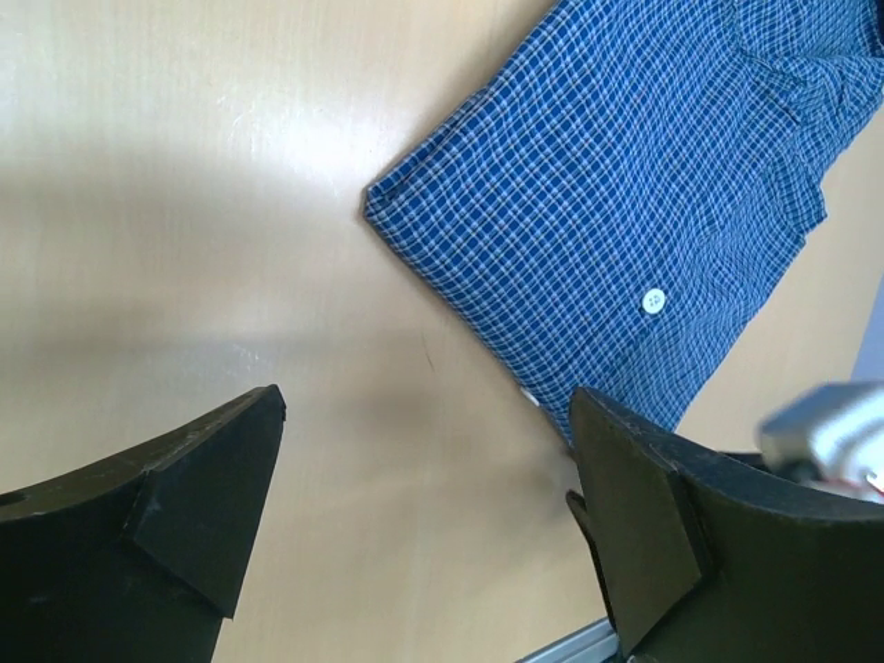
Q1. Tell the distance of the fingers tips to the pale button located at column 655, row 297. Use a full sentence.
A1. From the end effector fingertips to the pale button located at column 655, row 297 it is 18.0 cm.

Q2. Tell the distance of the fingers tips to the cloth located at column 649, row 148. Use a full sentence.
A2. From the end effector fingertips to the cloth it is 18.9 cm.

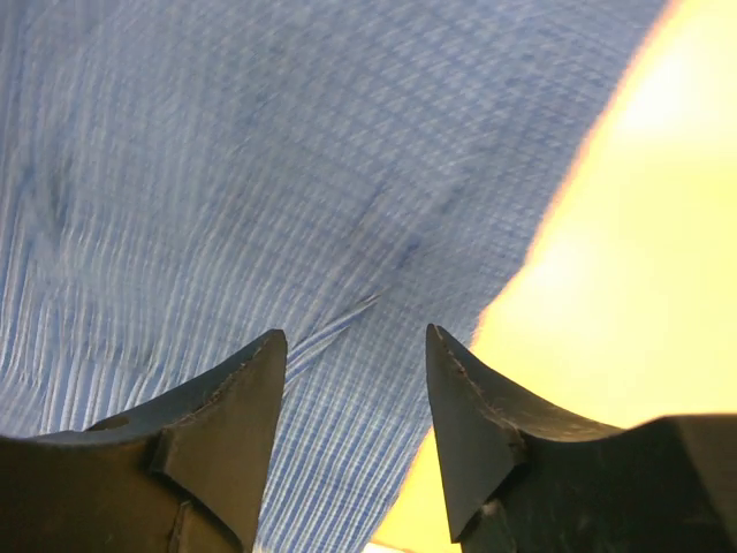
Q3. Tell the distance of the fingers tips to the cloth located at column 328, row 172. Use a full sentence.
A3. From the end effector fingertips to the cloth it is 7.8 cm.

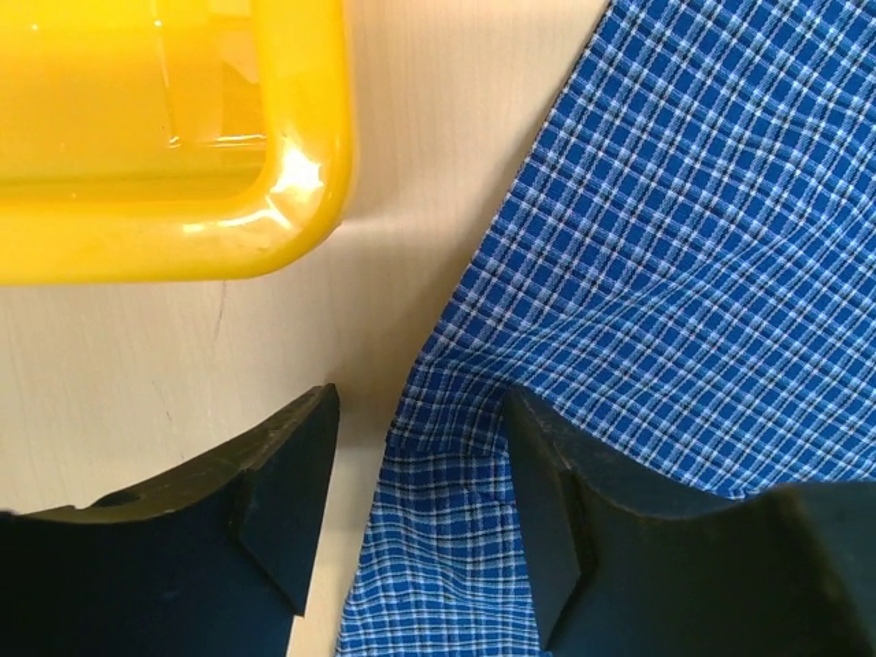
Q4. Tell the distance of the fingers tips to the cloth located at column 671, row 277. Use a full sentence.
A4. From the end effector fingertips to the cloth it is 7.4 cm.

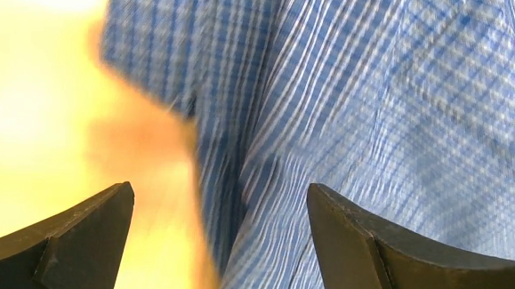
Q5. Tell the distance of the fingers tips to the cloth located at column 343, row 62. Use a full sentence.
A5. From the end effector fingertips to the cloth it is 8.3 cm.

